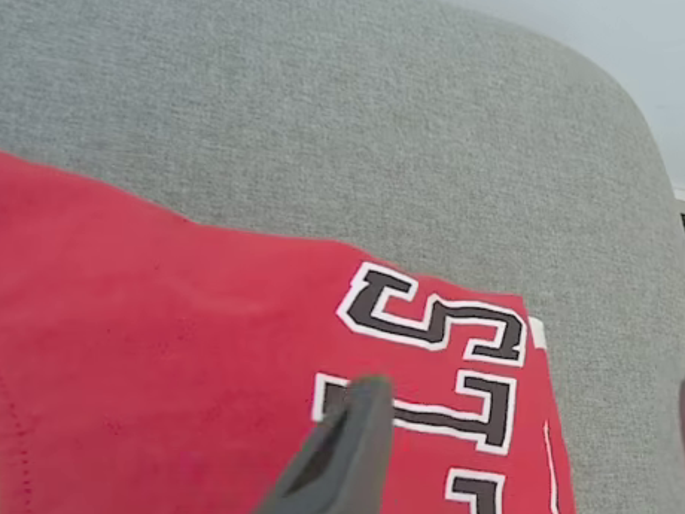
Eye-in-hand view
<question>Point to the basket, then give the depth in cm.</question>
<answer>Not in view.</answer>
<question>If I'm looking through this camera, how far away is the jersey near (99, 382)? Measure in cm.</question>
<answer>18.0</answer>
